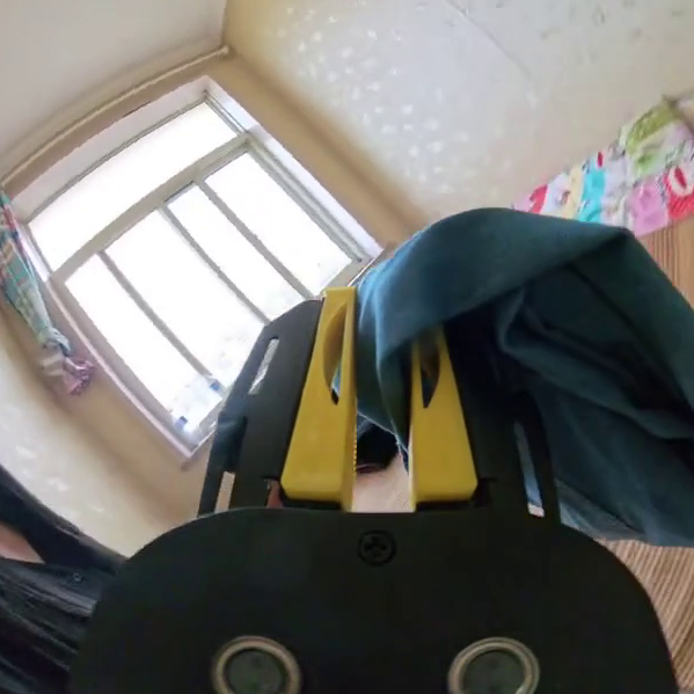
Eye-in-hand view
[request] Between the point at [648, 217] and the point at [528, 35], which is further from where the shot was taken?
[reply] point at [528, 35]
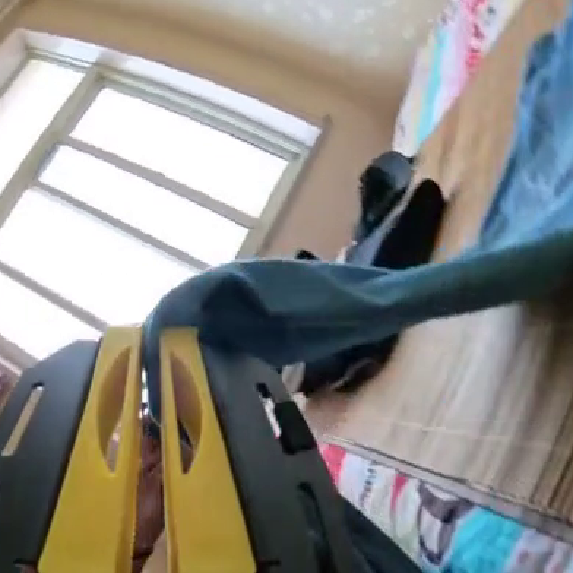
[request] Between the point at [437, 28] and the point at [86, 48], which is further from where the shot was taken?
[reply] point at [86, 48]
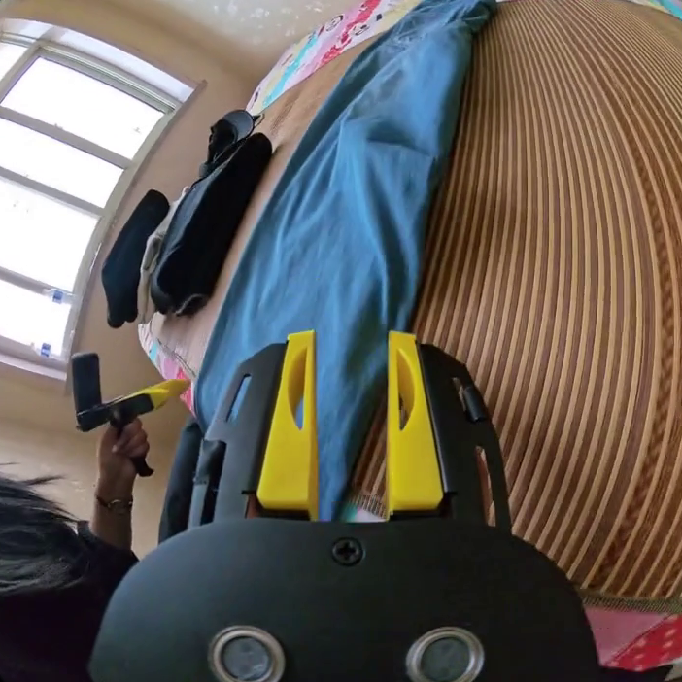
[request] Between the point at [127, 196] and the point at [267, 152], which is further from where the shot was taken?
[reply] point at [127, 196]
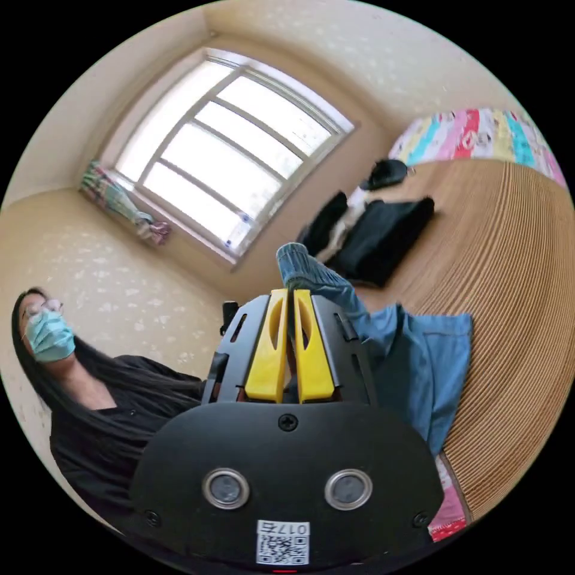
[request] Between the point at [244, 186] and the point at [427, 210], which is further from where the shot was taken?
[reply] point at [244, 186]
